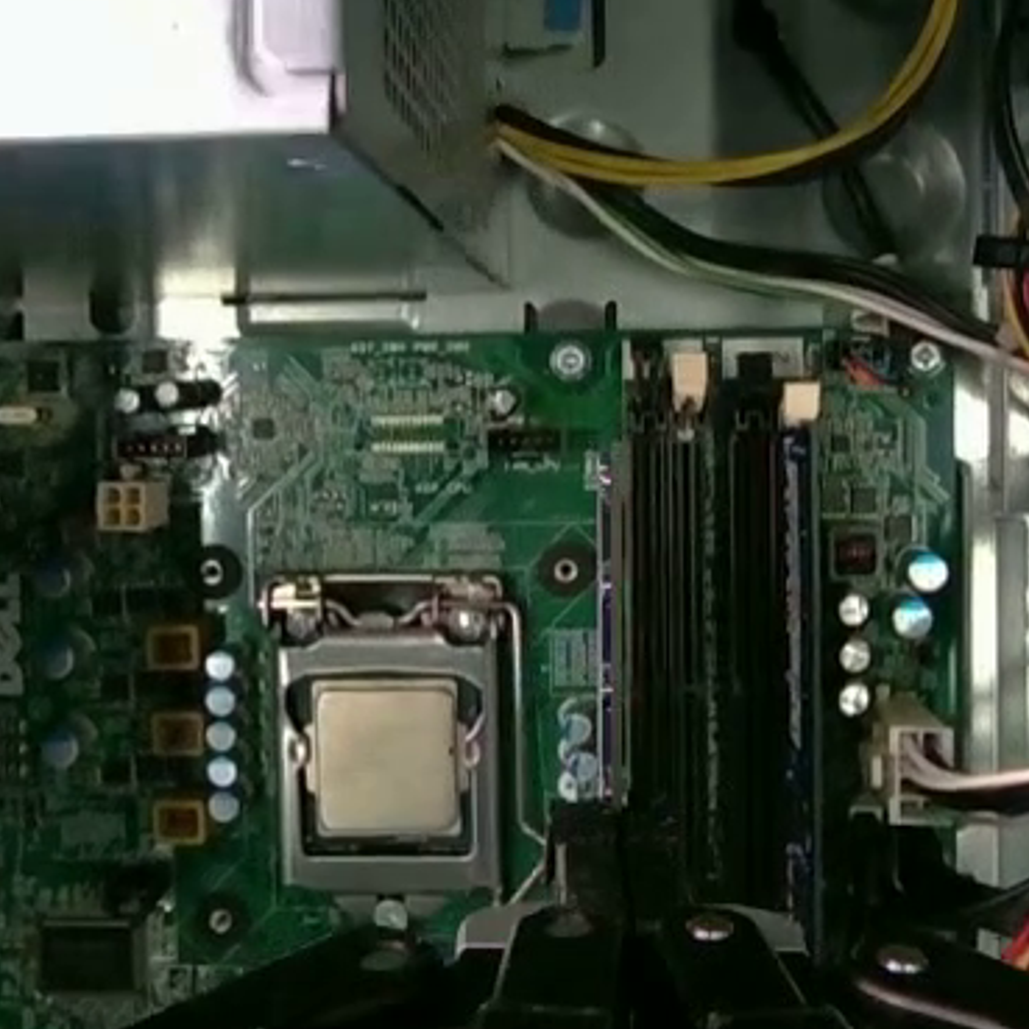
how long is the thing, the CPU socket at (x=391, y=695)
Measure in mm. Reply in plain English.
=> The estimated length of the CPU socket at (x=391, y=695) is 65 millimetres.
gripper aperture needed for the square metal processor socket at (x=383, y=776)? Measure in mm. Reply in plain English.
=> The physical width of the square metal processor socket at (x=383, y=776) comes out to 30 millimetres.
gripper aperture needed for the CPU socket at (x=391, y=695)? Measure in mm. Reply in plain English.
=> The CPU socket at (x=391, y=695) has a width of 45 millimetres.
Please give distance of the CPU socket at (x=391, y=695) from the motherboard at (x=230, y=651). Measure in mm. Reply in plain English.
=> The straight-line distance between the CPU socket at (x=391, y=695) and the motherboard at (x=230, y=651) is 36 millimetres.
What's the distance from my viewpoint to the motherboard? Measure in mm. Reply in plain English.
=> The picture puts the motherboard at a depth of 231 millimetres.
